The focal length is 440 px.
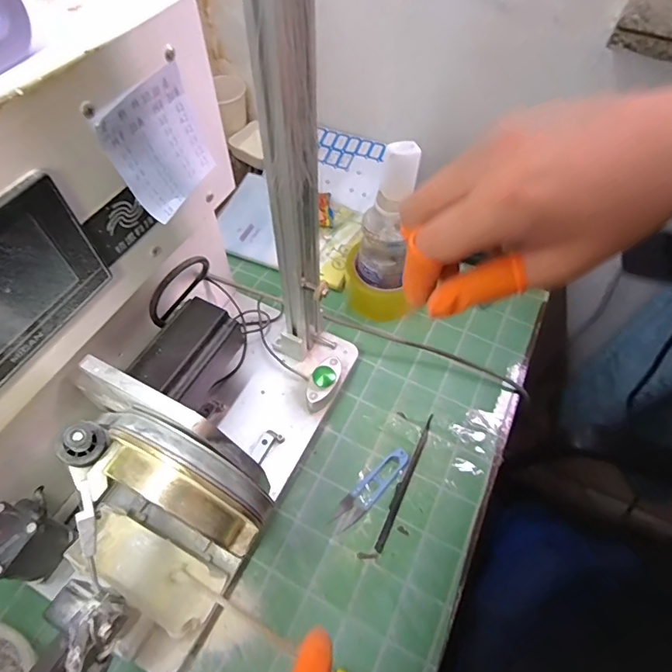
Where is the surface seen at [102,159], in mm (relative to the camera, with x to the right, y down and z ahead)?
(-138, -104, 261)

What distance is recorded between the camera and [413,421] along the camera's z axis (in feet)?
1.60

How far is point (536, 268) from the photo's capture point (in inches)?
8.31

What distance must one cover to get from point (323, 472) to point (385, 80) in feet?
1.65

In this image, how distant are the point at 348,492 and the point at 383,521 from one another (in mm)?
44

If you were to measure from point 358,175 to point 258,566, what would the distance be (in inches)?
20.64

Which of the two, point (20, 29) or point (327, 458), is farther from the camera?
point (327, 458)

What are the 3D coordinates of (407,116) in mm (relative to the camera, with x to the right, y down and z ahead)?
(98, -302, 609)

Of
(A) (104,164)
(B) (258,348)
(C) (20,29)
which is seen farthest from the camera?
(B) (258,348)

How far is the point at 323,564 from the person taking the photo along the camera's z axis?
414 mm

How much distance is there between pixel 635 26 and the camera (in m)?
0.40

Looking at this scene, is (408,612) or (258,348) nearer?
(408,612)

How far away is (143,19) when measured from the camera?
0.25 metres

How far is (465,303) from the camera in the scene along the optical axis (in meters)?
0.23

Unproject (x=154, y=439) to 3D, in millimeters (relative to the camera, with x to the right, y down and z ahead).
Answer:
(-108, 62, 264)

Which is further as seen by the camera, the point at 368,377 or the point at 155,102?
the point at 368,377

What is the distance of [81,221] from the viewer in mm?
262

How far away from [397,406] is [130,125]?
0.36 meters

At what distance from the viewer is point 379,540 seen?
41.9 cm

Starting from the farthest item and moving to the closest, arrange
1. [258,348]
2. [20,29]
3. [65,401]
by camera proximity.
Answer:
1. [258,348]
2. [65,401]
3. [20,29]

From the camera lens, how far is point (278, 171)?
300 millimetres

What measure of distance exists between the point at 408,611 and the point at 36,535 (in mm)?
309

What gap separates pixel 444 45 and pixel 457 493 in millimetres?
509
